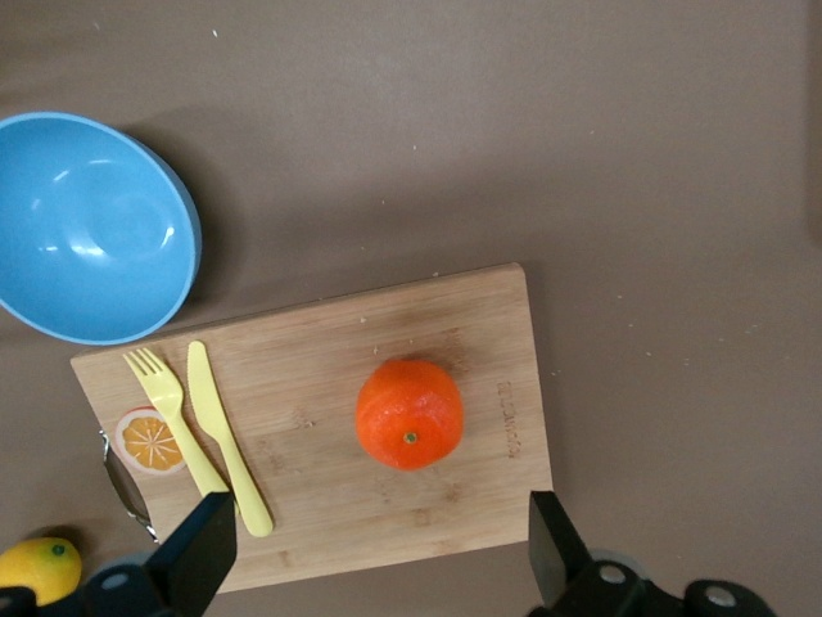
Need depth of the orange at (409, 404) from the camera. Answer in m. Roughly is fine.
0.31 m
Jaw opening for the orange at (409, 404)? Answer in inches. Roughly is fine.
3 in
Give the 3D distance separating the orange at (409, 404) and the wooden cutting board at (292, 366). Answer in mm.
99 mm
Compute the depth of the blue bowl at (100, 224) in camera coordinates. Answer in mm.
322 mm
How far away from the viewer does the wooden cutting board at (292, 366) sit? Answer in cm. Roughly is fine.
36 cm
